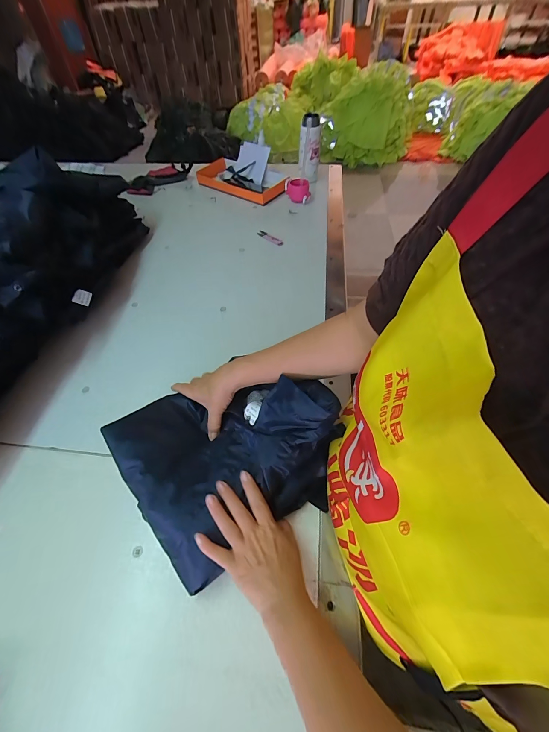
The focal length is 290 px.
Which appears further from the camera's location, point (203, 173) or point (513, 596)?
point (203, 173)

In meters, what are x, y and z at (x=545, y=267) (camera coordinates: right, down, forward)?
(0.148, -0.054, 0.158)

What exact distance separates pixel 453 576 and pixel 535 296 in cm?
16.3

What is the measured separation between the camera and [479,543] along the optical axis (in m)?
0.153

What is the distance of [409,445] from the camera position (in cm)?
18.5

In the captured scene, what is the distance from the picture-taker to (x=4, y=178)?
0.567 m

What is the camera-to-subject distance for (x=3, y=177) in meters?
0.567

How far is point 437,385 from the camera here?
0.648 ft

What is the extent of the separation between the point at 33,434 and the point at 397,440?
23.85 inches

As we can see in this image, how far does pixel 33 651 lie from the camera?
0.341 metres

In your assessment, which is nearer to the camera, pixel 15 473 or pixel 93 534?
pixel 93 534

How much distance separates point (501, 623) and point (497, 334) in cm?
14.9

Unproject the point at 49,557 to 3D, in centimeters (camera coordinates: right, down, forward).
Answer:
(-31.1, 26.5, 40.1)

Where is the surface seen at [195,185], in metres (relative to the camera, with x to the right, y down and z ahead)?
(-0.282, -0.647, 1.041)

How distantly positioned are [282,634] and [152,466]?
0.794 ft

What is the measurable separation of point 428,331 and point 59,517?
1.794 ft

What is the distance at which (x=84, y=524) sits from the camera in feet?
1.395

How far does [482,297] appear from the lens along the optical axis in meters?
0.182

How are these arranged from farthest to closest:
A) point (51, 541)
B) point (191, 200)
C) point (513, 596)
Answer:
point (191, 200), point (51, 541), point (513, 596)

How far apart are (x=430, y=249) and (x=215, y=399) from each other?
323 mm

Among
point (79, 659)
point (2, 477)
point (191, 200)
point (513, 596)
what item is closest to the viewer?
point (513, 596)

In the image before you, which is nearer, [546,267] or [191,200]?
[546,267]

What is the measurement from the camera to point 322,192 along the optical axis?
1.009 metres
